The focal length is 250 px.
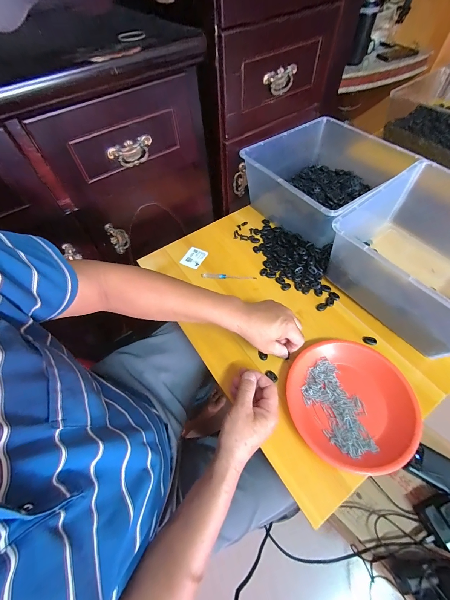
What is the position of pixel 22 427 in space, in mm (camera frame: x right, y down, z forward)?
(-156, 99, 192)

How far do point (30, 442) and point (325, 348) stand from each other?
1.369 ft

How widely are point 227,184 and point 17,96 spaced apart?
42.4 cm

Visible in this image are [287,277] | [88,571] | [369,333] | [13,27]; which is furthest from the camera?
[287,277]

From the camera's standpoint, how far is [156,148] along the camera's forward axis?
0.514m

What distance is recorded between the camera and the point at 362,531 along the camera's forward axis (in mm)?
529

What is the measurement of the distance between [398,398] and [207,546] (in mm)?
343

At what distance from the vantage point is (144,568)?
0.294 metres

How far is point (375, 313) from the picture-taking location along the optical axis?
1.629 feet

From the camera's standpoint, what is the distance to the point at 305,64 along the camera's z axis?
54.9 centimetres

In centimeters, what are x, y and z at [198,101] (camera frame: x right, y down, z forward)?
(-5.3, -39.1, 49.3)

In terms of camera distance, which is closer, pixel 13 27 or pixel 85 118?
pixel 13 27

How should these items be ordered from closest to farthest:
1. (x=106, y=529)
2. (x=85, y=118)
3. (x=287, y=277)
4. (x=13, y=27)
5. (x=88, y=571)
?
(x=88, y=571) < (x=106, y=529) < (x=13, y=27) < (x=85, y=118) < (x=287, y=277)

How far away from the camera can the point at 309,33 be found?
1.667ft

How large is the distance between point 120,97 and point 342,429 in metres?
0.648

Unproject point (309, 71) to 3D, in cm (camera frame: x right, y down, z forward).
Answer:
(19.2, -51.8, 56.5)

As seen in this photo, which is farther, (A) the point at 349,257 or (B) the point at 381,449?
(A) the point at 349,257

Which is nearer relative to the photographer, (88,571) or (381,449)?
(88,571)

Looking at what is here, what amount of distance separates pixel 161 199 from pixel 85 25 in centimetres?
30.8

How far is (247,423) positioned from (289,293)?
29.3 cm

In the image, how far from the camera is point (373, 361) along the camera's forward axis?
0.432 metres

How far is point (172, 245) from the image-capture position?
0.636 m

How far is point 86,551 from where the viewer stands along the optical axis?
0.213 meters
